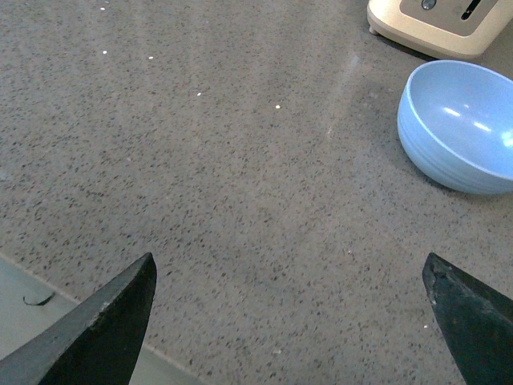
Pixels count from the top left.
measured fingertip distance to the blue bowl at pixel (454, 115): 0.31m
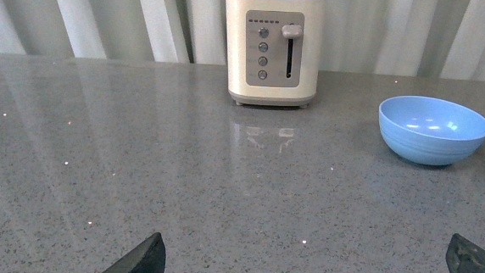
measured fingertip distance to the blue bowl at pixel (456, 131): 0.43m
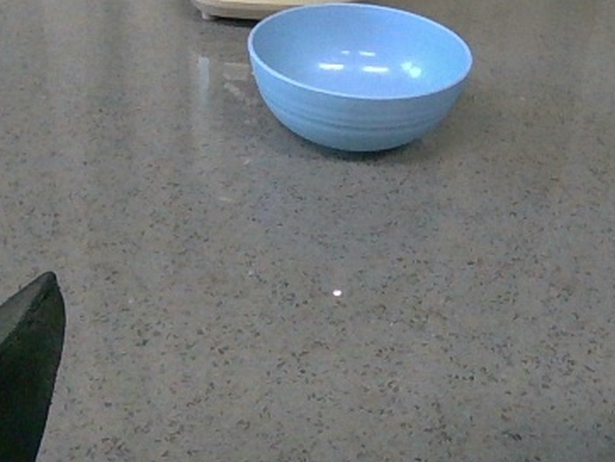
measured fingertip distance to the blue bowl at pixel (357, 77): 0.38m
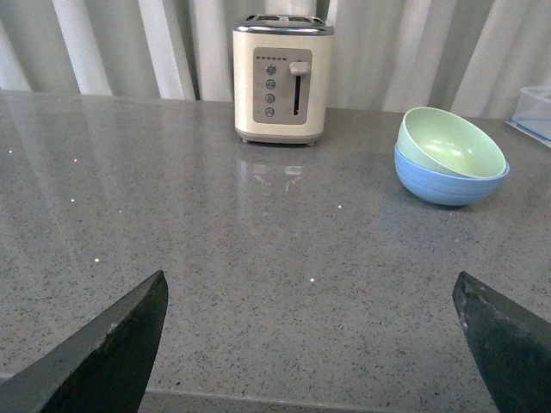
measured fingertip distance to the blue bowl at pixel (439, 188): 0.34m
